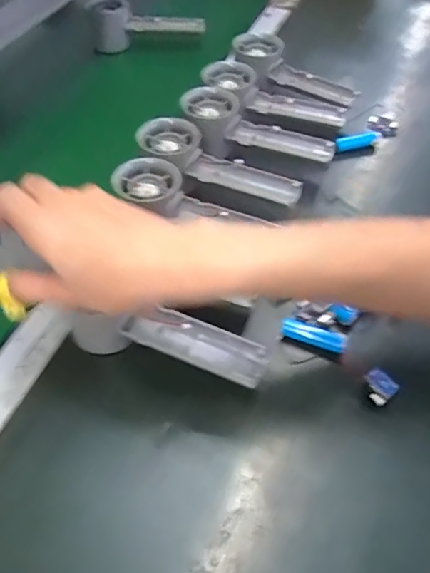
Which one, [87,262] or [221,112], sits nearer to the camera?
[87,262]

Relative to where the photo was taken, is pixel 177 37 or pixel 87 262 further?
pixel 177 37

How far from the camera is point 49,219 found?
0.279 meters

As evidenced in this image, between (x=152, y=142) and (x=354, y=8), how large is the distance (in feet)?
1.913

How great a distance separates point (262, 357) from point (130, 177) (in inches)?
8.12

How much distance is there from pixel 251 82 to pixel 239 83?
0.044 ft

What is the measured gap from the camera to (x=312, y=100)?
1.788 ft

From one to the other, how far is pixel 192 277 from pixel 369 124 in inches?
15.28

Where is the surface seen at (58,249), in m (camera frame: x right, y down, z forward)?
(-0.088, -0.021, 0.277)

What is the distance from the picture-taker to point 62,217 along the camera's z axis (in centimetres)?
27.7

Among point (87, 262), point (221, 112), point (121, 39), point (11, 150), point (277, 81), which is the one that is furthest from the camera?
point (11, 150)

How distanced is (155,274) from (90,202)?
0.193 ft

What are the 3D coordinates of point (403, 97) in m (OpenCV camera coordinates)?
(0.222, -0.223, 0.584)

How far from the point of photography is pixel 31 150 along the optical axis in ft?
2.736

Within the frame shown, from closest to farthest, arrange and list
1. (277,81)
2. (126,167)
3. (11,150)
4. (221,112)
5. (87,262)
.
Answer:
(87,262) < (126,167) < (221,112) < (277,81) < (11,150)

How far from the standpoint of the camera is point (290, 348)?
39.8 cm

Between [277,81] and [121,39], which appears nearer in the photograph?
[277,81]

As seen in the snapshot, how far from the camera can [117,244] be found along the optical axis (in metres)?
0.271

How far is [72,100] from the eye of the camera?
79.2cm

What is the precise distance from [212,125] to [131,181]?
0.360 feet

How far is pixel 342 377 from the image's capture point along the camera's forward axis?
1.227ft

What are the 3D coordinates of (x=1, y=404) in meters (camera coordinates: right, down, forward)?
(-0.157, 0.087, 0.358)

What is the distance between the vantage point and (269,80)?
0.564 metres
